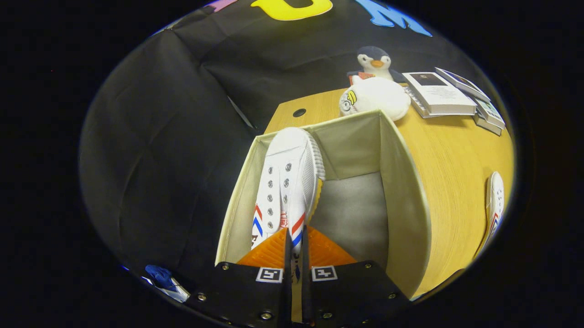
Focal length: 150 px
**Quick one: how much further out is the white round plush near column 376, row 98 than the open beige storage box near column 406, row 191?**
14.7 cm

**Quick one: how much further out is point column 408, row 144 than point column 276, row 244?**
16.4 cm

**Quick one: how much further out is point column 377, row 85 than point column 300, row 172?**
12.4 cm

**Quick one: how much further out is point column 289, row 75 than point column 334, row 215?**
28.9 cm

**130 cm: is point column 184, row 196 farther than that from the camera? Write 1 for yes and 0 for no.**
0

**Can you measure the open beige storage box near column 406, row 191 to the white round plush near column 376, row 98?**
26.7 cm

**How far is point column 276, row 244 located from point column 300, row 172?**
7.5 cm

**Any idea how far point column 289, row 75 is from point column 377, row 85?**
46.2 cm

